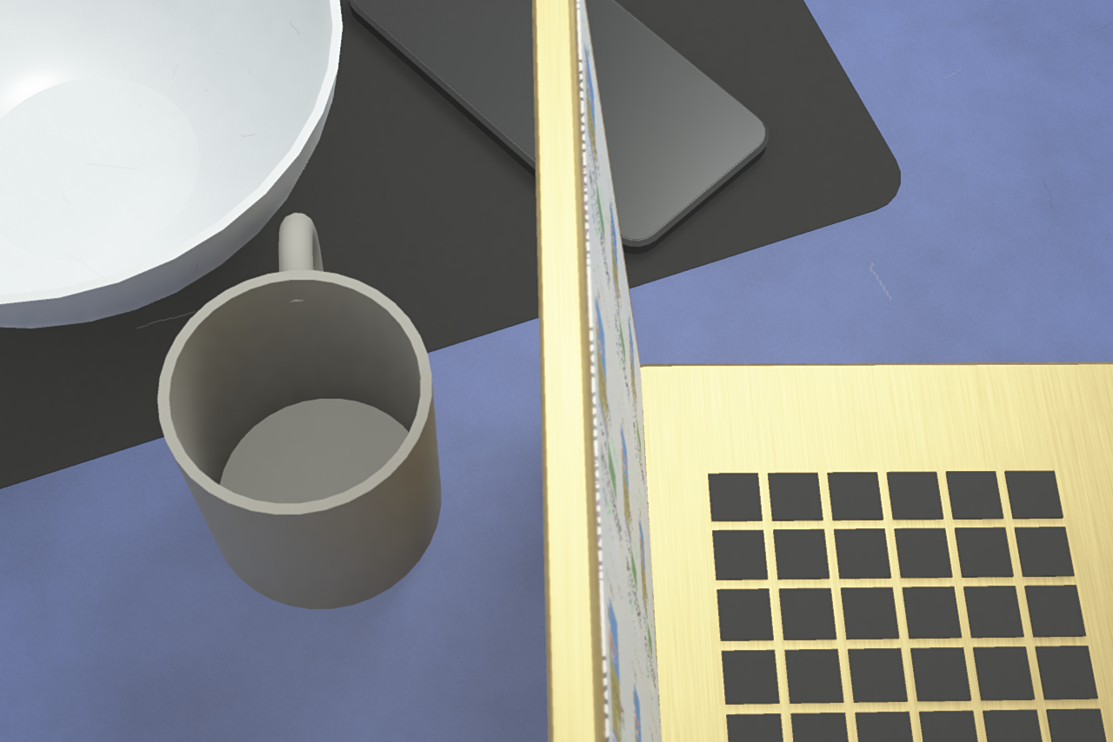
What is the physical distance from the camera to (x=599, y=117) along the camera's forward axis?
13.04 inches

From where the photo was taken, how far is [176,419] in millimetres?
394

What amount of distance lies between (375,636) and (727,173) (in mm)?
203

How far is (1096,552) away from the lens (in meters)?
0.453

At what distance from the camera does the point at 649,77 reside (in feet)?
1.746

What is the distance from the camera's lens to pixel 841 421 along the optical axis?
469 millimetres

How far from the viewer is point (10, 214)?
1.642 feet

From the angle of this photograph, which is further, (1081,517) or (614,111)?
(614,111)

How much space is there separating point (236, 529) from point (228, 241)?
0.293 feet

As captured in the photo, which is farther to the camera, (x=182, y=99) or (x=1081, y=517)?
(x=182, y=99)

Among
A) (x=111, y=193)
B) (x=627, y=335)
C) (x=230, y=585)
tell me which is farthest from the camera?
(x=111, y=193)

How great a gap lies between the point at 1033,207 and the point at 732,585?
18.9 cm

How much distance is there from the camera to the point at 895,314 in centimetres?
50.2

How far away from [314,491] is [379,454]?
24mm

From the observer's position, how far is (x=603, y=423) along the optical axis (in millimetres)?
267

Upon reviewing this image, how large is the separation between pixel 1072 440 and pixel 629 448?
0.623ft

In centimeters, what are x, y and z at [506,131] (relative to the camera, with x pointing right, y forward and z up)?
(-1.8, 51.9, 8.5)

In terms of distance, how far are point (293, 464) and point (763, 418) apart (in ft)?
0.496

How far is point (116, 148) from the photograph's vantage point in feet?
1.688

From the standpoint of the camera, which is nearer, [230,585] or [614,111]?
[230,585]

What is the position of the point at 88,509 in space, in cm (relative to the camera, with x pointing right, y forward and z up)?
(-14.7, 45.9, -4.4)

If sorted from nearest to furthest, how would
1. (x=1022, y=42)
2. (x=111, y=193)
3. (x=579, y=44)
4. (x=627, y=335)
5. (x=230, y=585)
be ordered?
(x=579, y=44), (x=627, y=335), (x=230, y=585), (x=111, y=193), (x=1022, y=42)

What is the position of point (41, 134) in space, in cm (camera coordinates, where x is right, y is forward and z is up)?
(-18.2, 51.6, 8.4)
